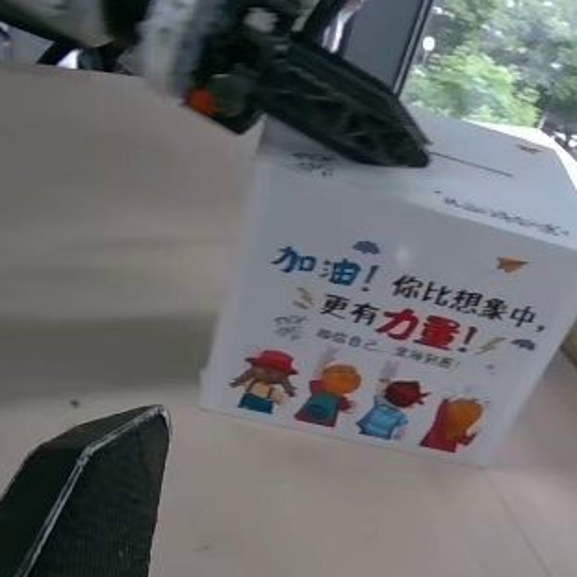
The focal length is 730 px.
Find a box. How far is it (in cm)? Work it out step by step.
Pixel: (405, 301)
Opposite edges: (242, 242), (570, 324)
Size in pixels = √((570 − 242)² + (324 − 242)²) = 338 px
True size ≈ 15.7 cm
Depth = focal length × true size ÷ size in pixels = 730 × 15.7 ÷ 338 = 33.9 cm
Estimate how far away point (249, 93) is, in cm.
30.5
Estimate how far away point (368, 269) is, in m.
0.337
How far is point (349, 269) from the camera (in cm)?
33.7
